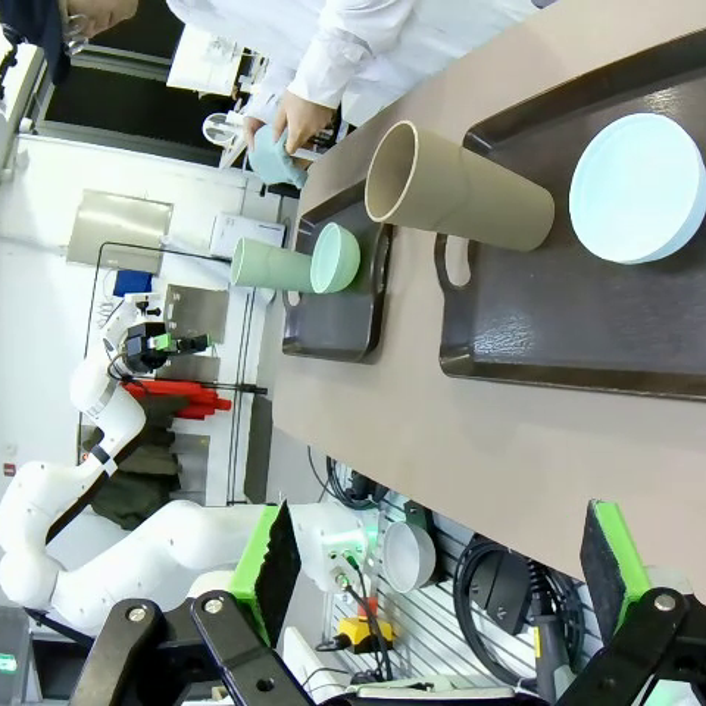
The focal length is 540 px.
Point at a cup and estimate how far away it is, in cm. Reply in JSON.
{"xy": [427, 184], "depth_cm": 39.1}
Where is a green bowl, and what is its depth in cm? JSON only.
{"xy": [334, 261], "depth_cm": 80.6}
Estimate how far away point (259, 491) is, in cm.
421.0
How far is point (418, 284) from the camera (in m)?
0.682
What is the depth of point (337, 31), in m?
0.648
